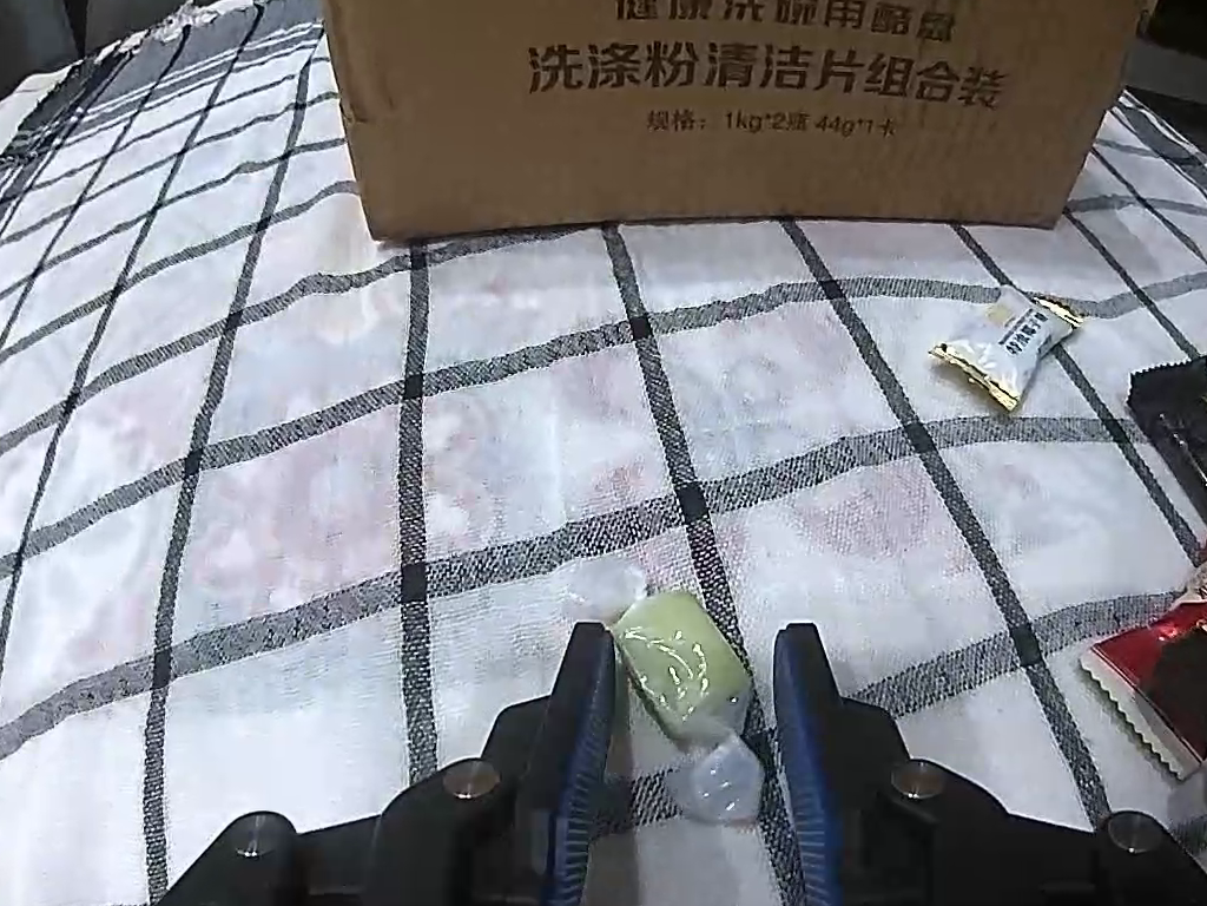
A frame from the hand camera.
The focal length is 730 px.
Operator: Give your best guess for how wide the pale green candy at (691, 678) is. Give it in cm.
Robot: 1.7 cm
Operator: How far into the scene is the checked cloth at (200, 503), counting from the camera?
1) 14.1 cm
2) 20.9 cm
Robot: 1)
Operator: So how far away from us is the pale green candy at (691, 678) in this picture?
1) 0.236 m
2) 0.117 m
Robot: 2)
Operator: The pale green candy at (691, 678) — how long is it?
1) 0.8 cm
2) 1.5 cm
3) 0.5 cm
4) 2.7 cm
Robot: 4)
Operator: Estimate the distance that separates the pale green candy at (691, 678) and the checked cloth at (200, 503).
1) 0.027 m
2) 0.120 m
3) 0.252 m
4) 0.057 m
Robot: 2)
